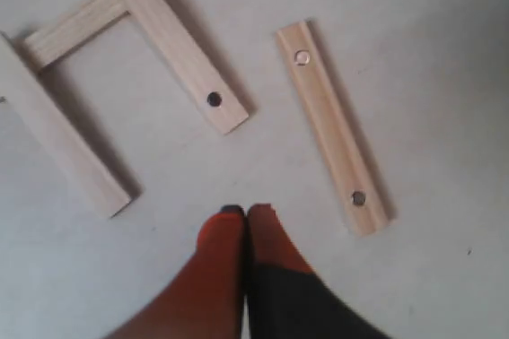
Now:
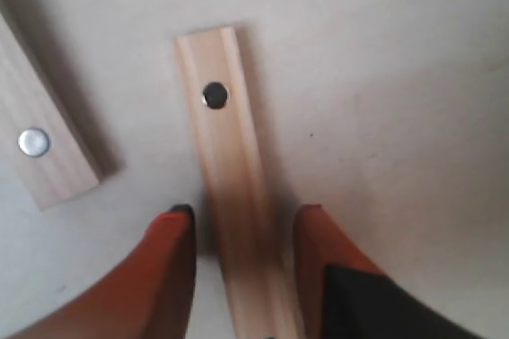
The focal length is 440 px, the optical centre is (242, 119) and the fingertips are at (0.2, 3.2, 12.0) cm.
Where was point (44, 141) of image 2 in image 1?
[219, 98]
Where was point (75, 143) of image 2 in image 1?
[234, 97]
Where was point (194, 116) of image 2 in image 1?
[292, 72]
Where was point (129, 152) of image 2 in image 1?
[261, 100]
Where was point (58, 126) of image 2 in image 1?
[224, 89]
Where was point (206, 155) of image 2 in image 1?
[303, 93]
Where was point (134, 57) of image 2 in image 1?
[255, 49]
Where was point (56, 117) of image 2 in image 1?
[222, 84]
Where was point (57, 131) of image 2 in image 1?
[224, 92]
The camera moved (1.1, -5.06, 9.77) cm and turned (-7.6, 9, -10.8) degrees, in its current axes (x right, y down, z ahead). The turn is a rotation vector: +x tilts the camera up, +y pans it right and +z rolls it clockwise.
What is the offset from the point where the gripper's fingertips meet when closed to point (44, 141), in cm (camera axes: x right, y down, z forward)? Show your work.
Match in image 1: (219, 98)
Lens distortion: small
Corrected for the turn = (219, 98) rotated by (7.6, -9, 10.8) degrees = (158, 27)
Disparity in x = 158 - 44 = 114 px
Pixels from centre = 158 - 242 = -84 px
Depth = (focal length · move right - pixels from centre · move ahead) / disparity = (440 · 1.1 - (-84) · 9.77) / 114 = (484 - (-820.68)) / 114 = 1304.68 / 114 = 11.4 cm
Right of the camera = (x - centre x) · depth / focal length = (44 - 242) · 11.4 / 440 = -5.1 cm
Down from the camera = (y - centre y) · depth / focal length = (141 - 119) · 11.4 / 440 = 0.6 cm
Offset = (right, down, depth) - fingertips = (-5.1, 0.6, 11.4) - (0.2, 3.2, 12.0) = (-5.3, -2.6, -0.6) cm
Between the fingers? no
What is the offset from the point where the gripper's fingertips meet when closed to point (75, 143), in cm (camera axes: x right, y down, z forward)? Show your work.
Match in image 1: (234, 97)
Lens distortion: small
Corrected for the turn = (234, 97) rotated by (7.6, -9, 10.8) degrees = (174, 29)
Disparity in y = 29 - 143 = -114 px
Pixels from centre = 29 - 119 = -90 px
Depth = (focal length · move down - pixels from centre · move ahead) / disparity = (440 · (-5.06) - (-90) · 9.77) / (-114) = (-2226.4 - (-879.3)) / (-114) = -1347.1 / (-114) = 11.8 cm
Right of the camera = (x - centre x) · depth / focal length = (75 - 242) · 11.8 / 440 = -4.5 cm
Down from the camera = (y - centre y) · depth / focal length = (143 - 119) · 11.8 / 440 = 0.6 cm
Offset = (right, down, depth) - fingertips = (-4.5, 0.6, 11.8) - (0.2, 3.2, 12.0) = (-4.7, -2.6, -0.2) cm
Between the fingers? no
